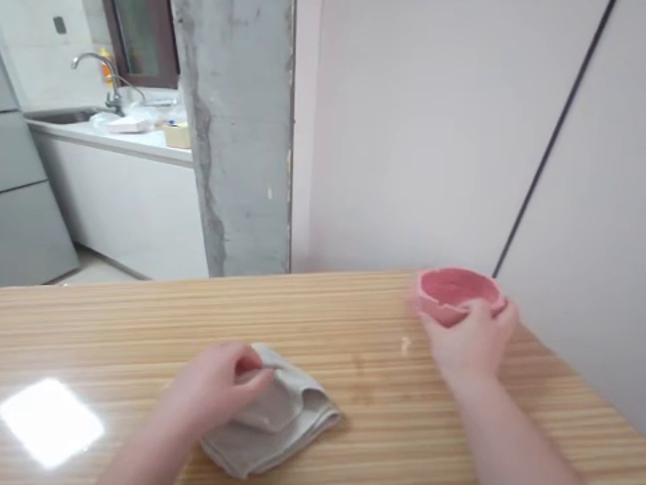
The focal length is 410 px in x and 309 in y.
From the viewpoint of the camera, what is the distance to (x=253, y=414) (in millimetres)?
390

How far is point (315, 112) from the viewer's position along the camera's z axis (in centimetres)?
69.7

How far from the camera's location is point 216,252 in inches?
39.36

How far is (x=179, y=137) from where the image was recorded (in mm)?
1028

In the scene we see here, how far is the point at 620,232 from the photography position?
2.008ft

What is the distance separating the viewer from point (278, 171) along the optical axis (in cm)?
73.9

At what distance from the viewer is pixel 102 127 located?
120.8cm

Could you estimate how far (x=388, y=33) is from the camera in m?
0.604

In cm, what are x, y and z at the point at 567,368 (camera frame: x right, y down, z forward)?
(27.2, 18.7, 53.4)

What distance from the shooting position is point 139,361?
47.6 centimetres

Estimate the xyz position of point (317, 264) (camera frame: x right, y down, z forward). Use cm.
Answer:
(-2.0, 6.3, 93.5)
